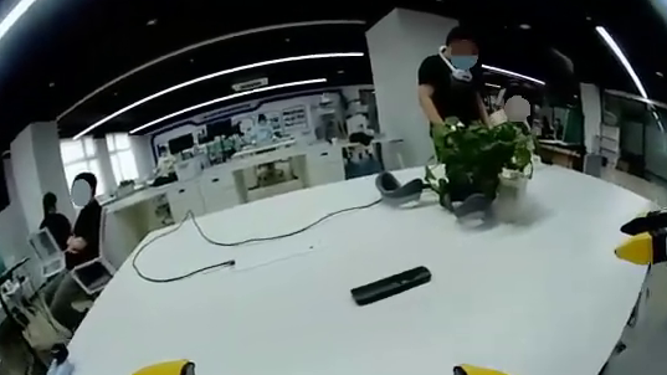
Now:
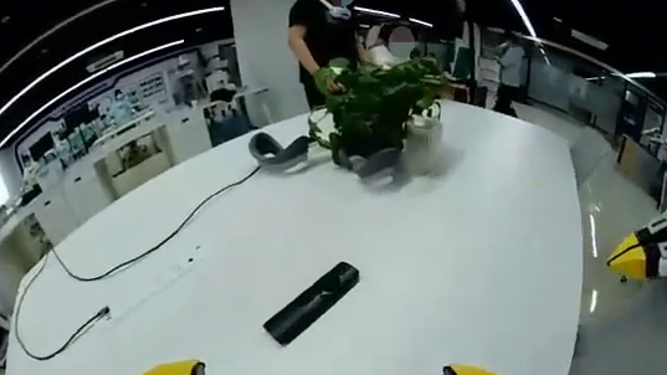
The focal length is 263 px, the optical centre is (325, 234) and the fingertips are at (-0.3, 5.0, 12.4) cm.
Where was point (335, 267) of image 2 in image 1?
[416, 268]
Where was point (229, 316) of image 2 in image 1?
[327, 282]
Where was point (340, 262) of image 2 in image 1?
[421, 266]
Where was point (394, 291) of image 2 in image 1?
[454, 293]
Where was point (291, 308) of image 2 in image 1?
[373, 285]
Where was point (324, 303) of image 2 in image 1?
[399, 288]
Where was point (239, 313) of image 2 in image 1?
[335, 282]
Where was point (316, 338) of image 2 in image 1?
[384, 307]
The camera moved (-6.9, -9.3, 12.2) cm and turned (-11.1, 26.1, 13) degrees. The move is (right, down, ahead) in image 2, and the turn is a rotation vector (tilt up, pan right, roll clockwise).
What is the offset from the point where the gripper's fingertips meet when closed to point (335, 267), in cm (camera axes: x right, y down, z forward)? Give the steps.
Same point in image 1: (416, 268)
Lens distortion: small
Without the rotation = (416, 268) rotated by (11.1, -26.1, -13) degrees = (293, 209)
Disparity in y = 209 − 267 = -58 px
Pixels from centre = 209 − 234 = -25 px
Depth = (focal length × move down − pixels from centre × move ahead) / disparity = (263 × (-9.3) − (-25) × 12.2) / (-58) = (-2445.9 − (-305)) / (-58) = -2140.9 / (-58) = 36.9 cm
Right of the camera = (x − centre x) × depth / focal length = (335 − 325) × 36.9 / 263 = 1.4 cm
Down from the camera = (y − centre y) × depth / focal length = (267 − 234) × 36.9 / 263 = 4.6 cm
Offset = (right, down, depth) − fingertips = (1.4, 4.6, 36.9) − (-0.3, 5.0, 12.4) = (1.7, -0.4, 24.5) cm
Would closing now pinch that exact spot? no
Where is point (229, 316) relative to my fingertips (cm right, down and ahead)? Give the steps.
Same point in image 1: (327, 282)
Lens distortion: too large to triangulate
Estimated depth ≈ 34.0 cm
Right of the camera ≈ -13.6 cm
Down from the camera ≈ 11.5 cm
Offset = (right, down, depth) − fingertips = (-13.6, 11.5, 34.0) − (-0.3, 5.0, 12.4) = (-13.3, 6.5, 21.6) cm
Would closing now pinch that exact spot? no
